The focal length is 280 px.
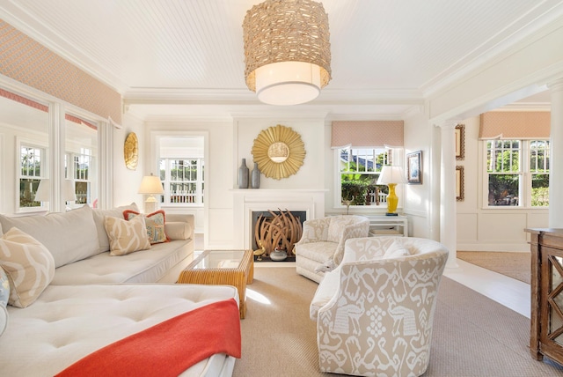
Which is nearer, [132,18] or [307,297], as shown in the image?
[132,18]

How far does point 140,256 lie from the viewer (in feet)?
8.82

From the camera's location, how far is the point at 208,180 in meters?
5.16

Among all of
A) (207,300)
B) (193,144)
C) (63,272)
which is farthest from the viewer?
(193,144)

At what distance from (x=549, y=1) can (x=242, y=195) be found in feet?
12.9

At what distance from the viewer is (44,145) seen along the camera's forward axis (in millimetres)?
2797

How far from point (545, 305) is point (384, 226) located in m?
3.20

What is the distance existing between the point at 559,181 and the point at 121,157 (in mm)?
5227

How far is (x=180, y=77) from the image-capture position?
3584 millimetres

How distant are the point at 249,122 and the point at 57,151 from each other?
262cm

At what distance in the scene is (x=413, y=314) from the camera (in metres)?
1.59

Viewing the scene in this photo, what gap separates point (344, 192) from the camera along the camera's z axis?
516cm

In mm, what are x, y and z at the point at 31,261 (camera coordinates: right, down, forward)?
(-1501, 435, 1658)

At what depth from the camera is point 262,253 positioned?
4352mm

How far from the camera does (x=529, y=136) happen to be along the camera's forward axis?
4.83m

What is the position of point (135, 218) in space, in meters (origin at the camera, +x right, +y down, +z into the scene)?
(-1.63, 0.33, 3.09)

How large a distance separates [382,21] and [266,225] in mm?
3103

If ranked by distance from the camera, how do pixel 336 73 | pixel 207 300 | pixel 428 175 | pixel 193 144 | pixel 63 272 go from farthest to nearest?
pixel 193 144
pixel 428 175
pixel 336 73
pixel 63 272
pixel 207 300

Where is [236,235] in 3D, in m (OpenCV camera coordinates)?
(-0.74, 0.77, 4.53)

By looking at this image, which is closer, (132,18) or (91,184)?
(132,18)

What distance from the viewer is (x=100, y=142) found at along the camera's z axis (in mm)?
3807

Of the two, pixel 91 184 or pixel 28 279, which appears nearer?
pixel 28 279

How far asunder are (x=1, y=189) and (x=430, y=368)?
3.53m
